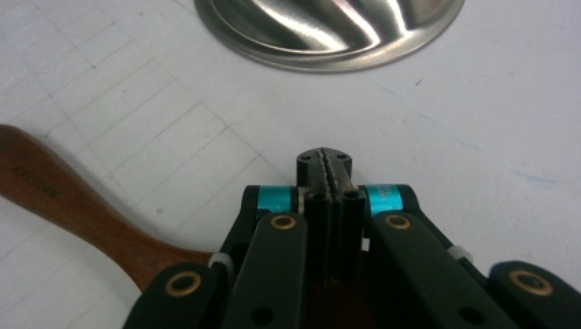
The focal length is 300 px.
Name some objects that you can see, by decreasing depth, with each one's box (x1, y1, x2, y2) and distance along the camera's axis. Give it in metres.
1. shiny metal bowl: [195, 0, 463, 71]; 0.139 m
2. brown wooden handle utensil: [0, 125, 211, 291]; 0.107 m

